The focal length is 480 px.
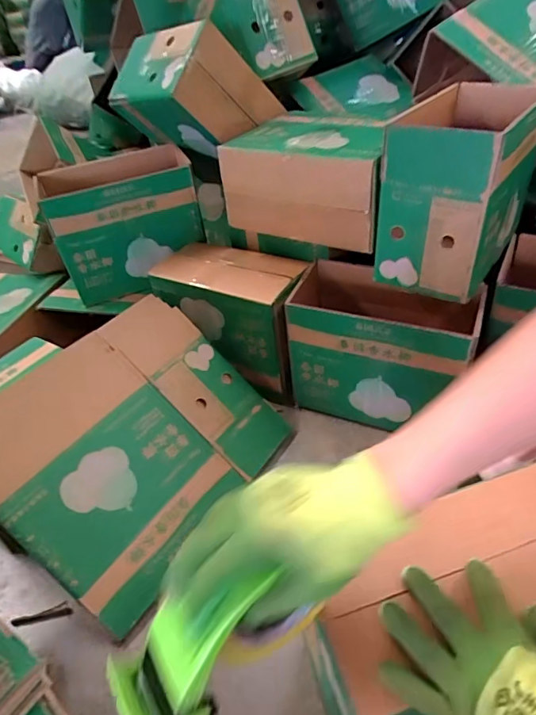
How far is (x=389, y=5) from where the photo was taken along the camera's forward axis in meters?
1.03

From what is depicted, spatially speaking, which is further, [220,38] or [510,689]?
[220,38]

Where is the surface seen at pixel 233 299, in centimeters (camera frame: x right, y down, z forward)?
(-5.5, -9.3, 76.7)

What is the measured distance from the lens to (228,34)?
30.76 inches

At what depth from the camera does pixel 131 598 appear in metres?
0.59

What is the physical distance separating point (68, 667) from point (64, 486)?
0.21 meters

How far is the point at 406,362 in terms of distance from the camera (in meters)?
0.68

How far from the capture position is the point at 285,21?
2.863ft

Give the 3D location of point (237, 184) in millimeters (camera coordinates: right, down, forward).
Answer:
(-49, -276, 765)

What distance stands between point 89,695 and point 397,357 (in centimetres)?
55.9

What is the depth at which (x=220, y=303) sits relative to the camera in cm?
78.7

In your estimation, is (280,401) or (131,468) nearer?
(131,468)

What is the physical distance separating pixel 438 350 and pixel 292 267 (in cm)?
28.3

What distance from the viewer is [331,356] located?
73.6cm

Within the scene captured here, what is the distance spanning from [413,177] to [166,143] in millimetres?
530

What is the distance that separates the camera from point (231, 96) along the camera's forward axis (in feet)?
2.68

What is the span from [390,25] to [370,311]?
2.276 ft

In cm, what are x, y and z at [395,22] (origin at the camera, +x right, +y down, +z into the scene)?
(27.6, -72.6, 104.1)

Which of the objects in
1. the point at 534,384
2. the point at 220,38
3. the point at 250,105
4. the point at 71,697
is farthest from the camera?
the point at 250,105

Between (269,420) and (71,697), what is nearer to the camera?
(71,697)

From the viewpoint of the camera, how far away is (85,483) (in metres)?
0.62

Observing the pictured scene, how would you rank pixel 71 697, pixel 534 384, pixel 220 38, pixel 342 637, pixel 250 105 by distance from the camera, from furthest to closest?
pixel 250 105
pixel 220 38
pixel 71 697
pixel 342 637
pixel 534 384

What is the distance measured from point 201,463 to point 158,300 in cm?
28.4
